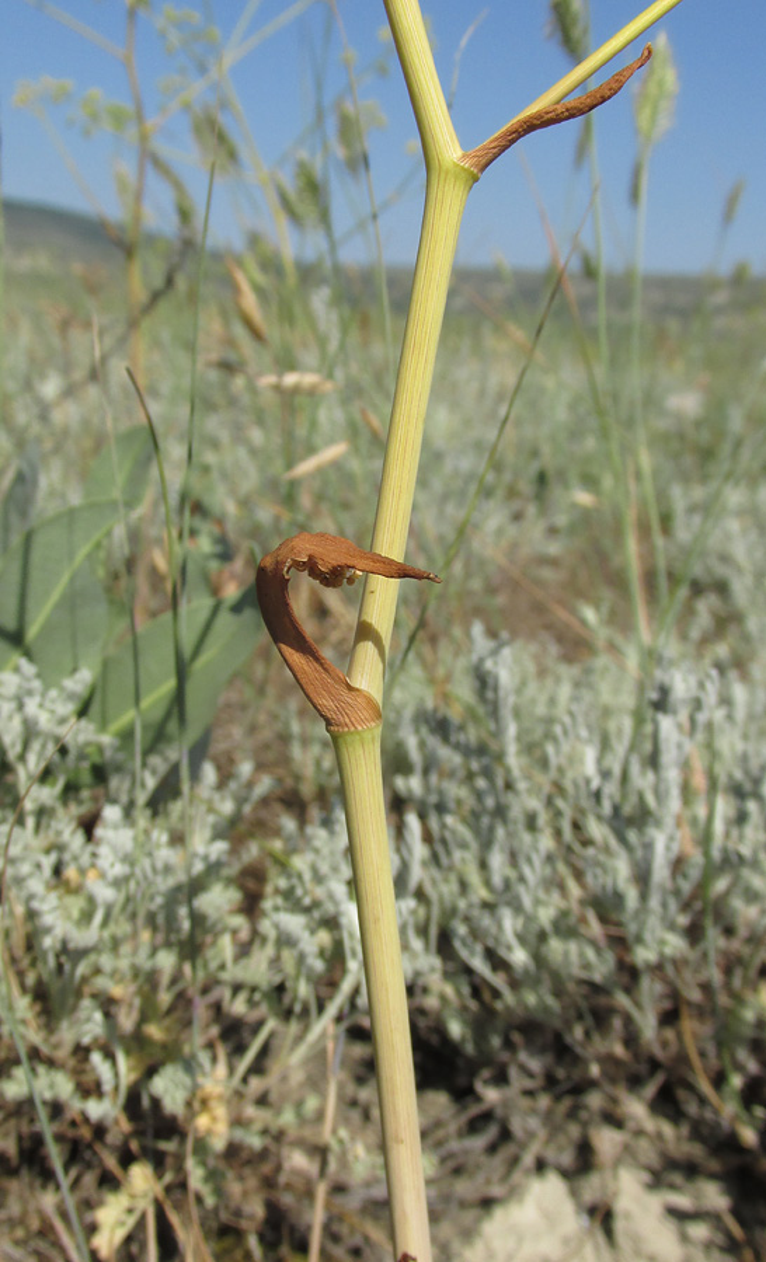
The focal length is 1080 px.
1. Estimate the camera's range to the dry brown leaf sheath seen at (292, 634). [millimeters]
Around 163 mm.
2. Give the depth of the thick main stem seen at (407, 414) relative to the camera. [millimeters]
Around 167 mm.
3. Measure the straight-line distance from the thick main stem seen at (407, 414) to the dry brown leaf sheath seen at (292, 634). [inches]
Around 1.5 in.
